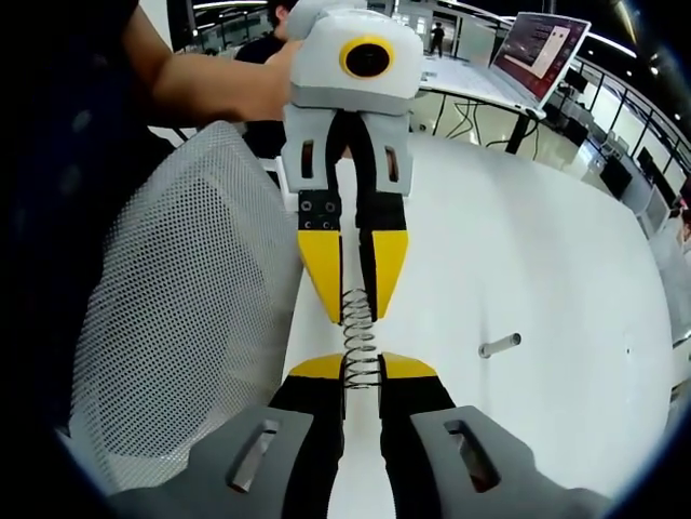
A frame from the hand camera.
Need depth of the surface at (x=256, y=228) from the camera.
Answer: ~22.0 centimeters
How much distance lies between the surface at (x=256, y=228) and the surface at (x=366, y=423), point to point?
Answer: ~21.8 centimeters
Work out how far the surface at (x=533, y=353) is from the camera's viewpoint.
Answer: ~19.1 centimeters
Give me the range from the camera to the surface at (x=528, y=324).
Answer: ~21.1 centimeters
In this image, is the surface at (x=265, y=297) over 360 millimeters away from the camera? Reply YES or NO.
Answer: NO
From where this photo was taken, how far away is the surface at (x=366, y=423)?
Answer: ~16.7 centimeters
